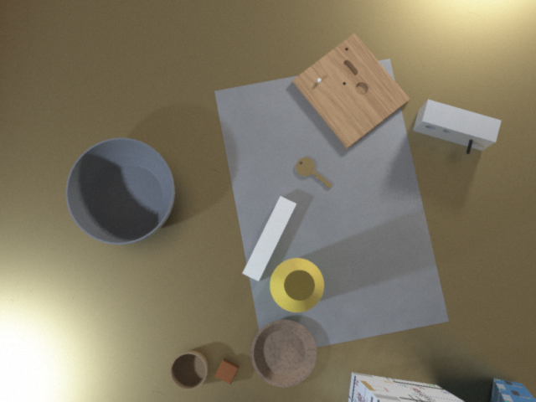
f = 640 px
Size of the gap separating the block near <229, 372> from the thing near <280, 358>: 16 mm
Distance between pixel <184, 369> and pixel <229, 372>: 57 mm
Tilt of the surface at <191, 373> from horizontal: 0 degrees
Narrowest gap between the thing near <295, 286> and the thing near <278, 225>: 11 mm
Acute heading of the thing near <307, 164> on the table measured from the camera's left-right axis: 39 degrees
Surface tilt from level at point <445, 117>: 0 degrees
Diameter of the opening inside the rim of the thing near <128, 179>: 121 mm
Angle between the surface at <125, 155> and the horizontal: 63 degrees
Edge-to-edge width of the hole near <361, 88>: 17 mm
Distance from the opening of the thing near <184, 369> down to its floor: 24 mm
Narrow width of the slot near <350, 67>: 10 mm
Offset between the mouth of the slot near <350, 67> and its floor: 4 mm
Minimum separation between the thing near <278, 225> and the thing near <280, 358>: 51 mm
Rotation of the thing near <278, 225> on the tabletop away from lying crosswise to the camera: 64 degrees
